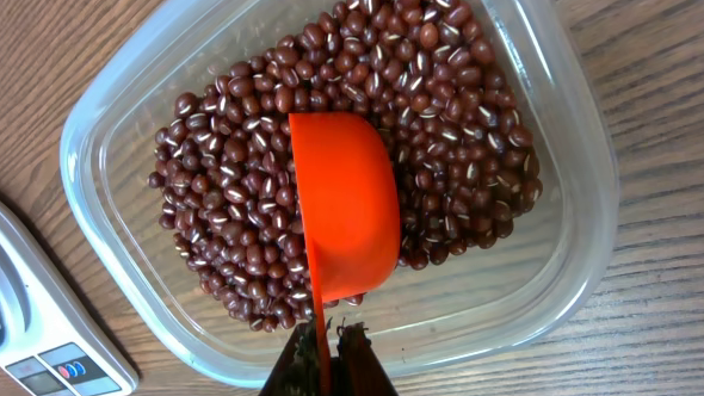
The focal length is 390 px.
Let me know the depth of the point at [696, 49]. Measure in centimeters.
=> I'd say 12.2 cm.
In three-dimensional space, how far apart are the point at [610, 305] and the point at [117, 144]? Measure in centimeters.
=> About 20.0 cm, straight-line.
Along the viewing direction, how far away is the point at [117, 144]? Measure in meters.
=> The camera is 0.134 m from the point at [117, 144].
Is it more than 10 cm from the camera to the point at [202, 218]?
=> Yes
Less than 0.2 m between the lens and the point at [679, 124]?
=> Yes
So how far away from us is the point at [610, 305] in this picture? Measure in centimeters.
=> Estimated at 15.9 cm.
